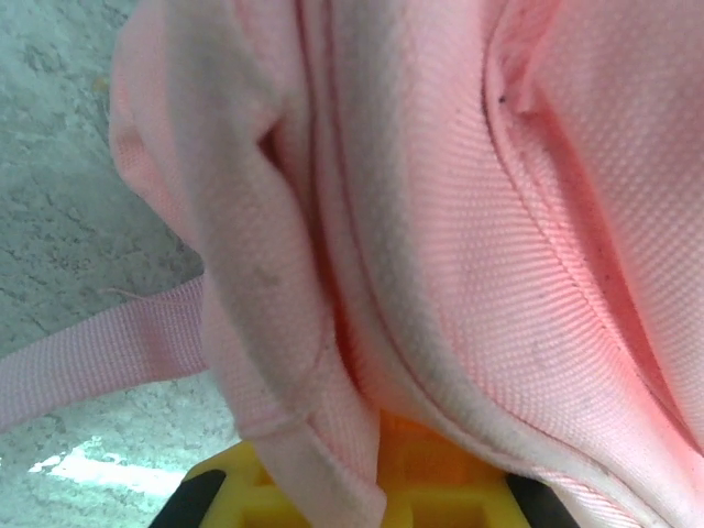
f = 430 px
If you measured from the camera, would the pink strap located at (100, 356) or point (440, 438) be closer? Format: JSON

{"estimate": "point (440, 438)"}

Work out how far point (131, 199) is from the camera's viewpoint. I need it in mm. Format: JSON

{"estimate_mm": 112}

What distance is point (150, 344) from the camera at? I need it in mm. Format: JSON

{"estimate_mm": 117}

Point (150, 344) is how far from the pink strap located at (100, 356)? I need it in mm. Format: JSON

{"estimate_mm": 12}

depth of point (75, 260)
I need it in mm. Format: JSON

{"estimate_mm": 107}

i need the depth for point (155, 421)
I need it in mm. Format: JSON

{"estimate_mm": 121}

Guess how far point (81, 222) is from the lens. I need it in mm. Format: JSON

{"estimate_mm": 107}

